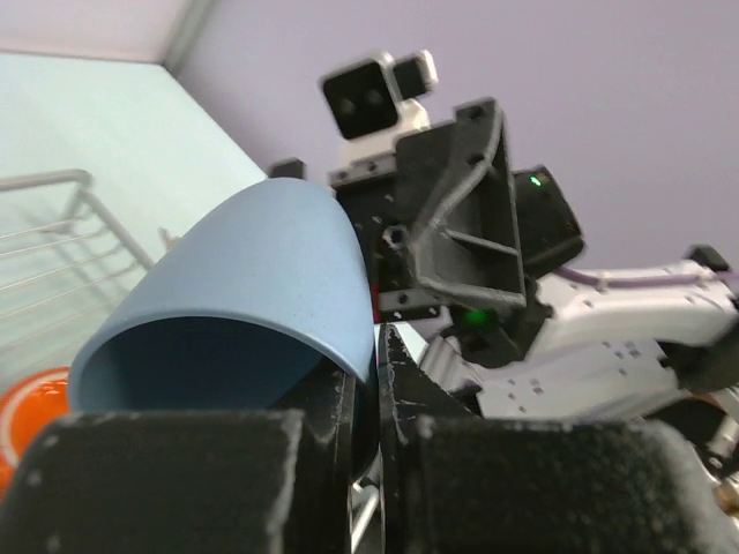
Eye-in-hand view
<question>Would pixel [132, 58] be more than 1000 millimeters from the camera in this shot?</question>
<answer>Nope.</answer>
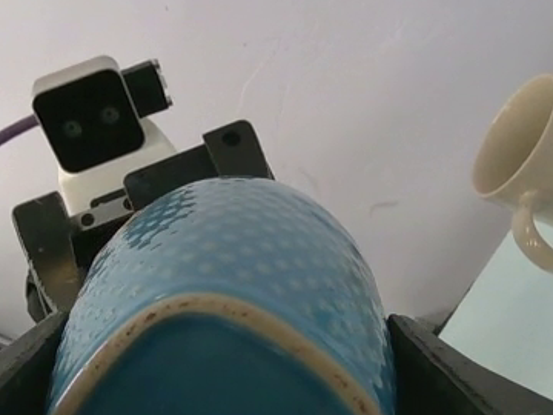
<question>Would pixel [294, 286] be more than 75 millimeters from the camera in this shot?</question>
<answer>Yep.</answer>
